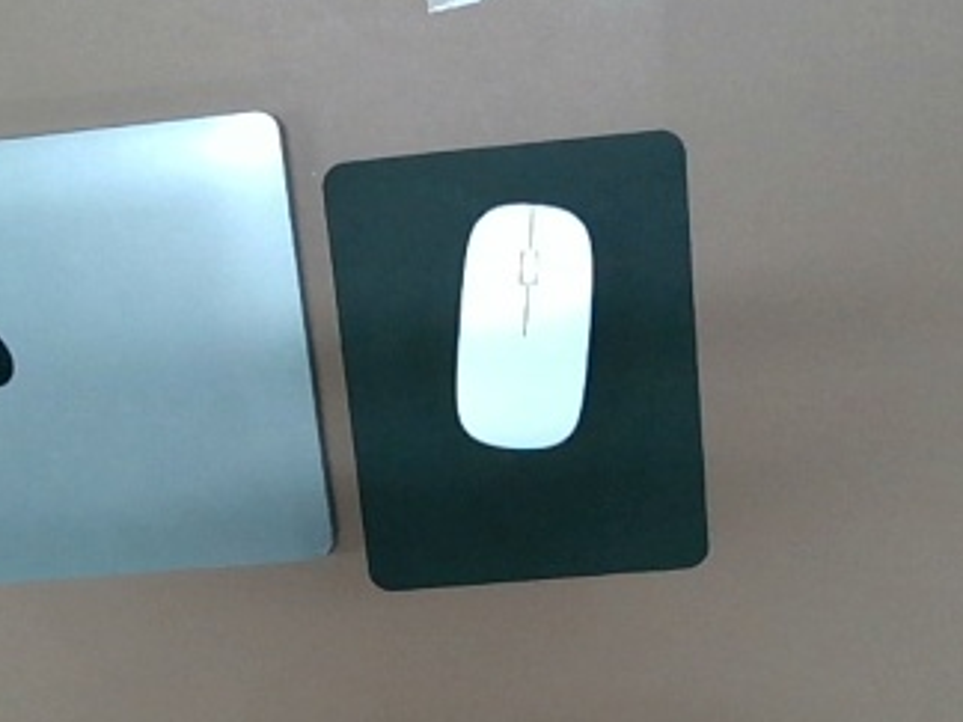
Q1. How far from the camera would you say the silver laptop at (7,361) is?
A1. It's 54.4 cm away.

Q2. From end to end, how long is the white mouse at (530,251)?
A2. Roughly 11.2 cm at its longest.

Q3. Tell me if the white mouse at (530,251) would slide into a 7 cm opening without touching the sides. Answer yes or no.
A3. yes

